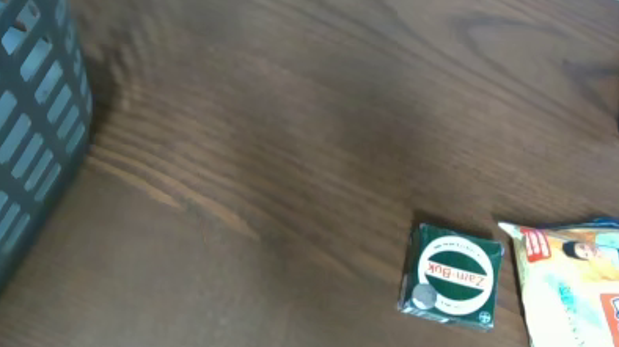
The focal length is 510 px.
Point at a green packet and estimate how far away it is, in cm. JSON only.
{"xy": [451, 264], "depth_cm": 35.8}
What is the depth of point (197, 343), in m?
0.351
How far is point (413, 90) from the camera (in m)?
0.429
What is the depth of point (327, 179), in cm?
39.7
